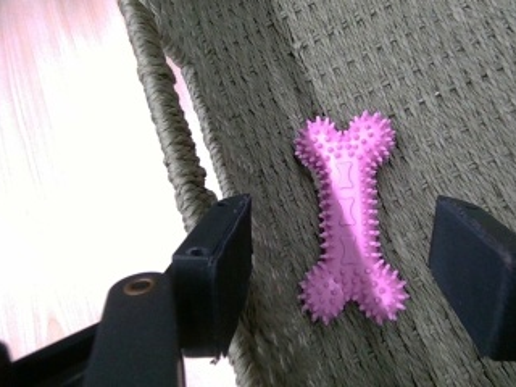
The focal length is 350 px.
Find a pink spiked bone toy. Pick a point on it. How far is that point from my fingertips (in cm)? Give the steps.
Where the fingertips would meet: at (335, 213), depth ≈ 11.2 cm
Pink spiked bone toy: at (352, 276), depth ≈ 18.6 cm
Ahead = object depth - fingertip depth = 18.6 - 11.2 = 7.4 cm
Right of the fingertips ≈ 1.5 cm
Down from the fingertips ≈ 3.8 cm
Distance = sqrt(ahead^2 + right^2 + down^2) = sqrt(7.4^2 + 1.5^2 + 3.8^2) = 8.5 cm
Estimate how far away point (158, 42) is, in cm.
14.0
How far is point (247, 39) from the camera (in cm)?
25.6
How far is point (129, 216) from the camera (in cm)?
25.1
